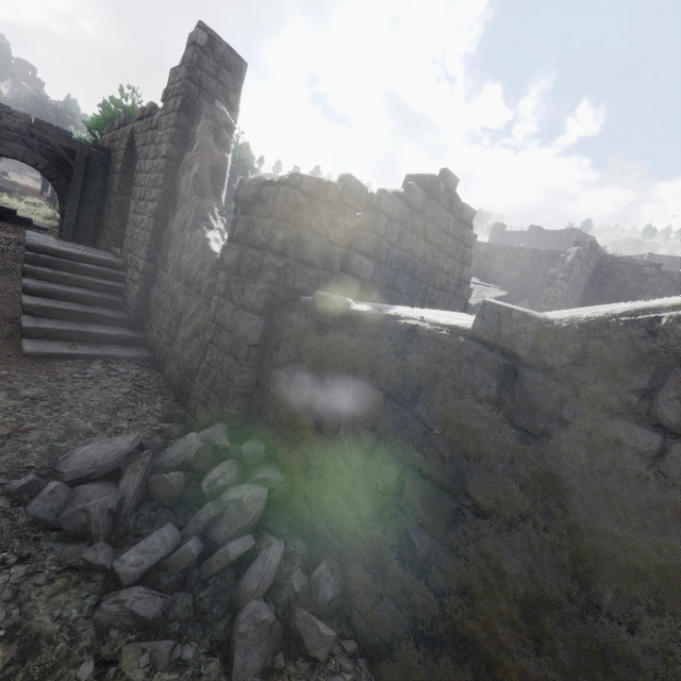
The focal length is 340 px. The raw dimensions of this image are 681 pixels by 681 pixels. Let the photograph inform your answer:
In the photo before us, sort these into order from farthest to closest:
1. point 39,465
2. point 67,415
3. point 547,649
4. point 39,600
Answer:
point 67,415
point 39,465
point 39,600
point 547,649

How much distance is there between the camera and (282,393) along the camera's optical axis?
180 inches

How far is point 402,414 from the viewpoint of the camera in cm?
345

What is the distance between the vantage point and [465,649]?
271 cm

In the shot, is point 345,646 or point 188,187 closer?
point 345,646

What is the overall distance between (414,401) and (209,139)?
7.54 metres

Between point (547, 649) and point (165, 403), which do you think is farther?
point (165, 403)

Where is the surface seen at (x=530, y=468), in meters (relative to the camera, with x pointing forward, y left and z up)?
(2.61, -1.45, -0.98)

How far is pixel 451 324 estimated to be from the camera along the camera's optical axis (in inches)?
129

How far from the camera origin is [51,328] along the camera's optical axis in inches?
290

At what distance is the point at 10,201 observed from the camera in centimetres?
2495

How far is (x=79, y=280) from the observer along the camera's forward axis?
9164 mm

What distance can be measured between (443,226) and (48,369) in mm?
8574

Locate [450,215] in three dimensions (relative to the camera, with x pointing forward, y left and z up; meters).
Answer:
(7.78, -2.52, 2.86)

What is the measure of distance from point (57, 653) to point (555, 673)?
12.3 feet

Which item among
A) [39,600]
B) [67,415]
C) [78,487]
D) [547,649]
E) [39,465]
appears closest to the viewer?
[547,649]

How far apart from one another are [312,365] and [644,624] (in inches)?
134

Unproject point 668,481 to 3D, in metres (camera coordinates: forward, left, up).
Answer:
(2.09, -2.01, -0.87)

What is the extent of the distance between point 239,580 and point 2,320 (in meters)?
8.11

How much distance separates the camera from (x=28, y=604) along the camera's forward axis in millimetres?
2932

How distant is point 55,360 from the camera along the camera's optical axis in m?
6.93

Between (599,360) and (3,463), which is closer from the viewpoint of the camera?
(599,360)

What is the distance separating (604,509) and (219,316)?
16.6 ft
